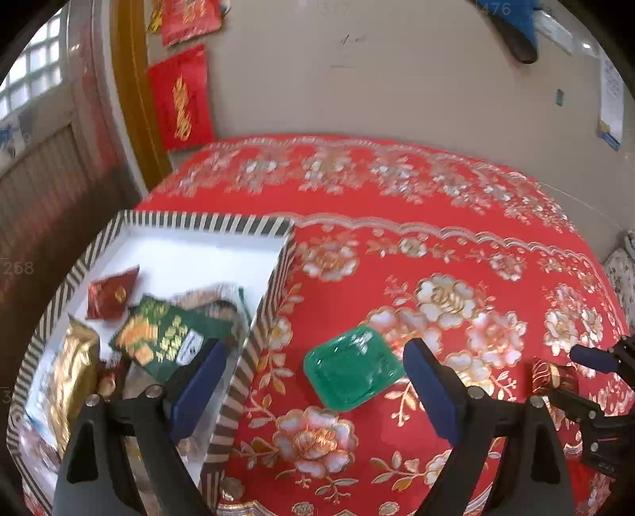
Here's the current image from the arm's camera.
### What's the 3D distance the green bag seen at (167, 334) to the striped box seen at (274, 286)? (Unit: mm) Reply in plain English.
About 76 millimetres, straight-line.

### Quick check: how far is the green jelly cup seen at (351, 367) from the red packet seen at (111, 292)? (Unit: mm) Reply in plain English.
Close to 199 millimetres.

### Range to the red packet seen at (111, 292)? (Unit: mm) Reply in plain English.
It's about 155 millimetres away.

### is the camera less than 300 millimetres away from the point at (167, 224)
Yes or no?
yes

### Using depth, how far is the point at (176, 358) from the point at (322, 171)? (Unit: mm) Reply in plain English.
That's roughly 302 millimetres.

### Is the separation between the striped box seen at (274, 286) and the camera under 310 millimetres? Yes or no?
yes

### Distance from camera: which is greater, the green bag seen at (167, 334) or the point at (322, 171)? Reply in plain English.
The point at (322, 171) is farther.

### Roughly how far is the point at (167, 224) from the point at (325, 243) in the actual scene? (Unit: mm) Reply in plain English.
Somewhere around 161 millimetres.

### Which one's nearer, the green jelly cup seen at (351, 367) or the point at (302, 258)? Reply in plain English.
The green jelly cup seen at (351, 367) is closer to the camera.

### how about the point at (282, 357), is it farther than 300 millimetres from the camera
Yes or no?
no

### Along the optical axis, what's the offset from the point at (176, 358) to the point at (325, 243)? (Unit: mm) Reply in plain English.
Around 114 millimetres deeper.

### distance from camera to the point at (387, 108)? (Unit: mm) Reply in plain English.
Approximately 400 millimetres.

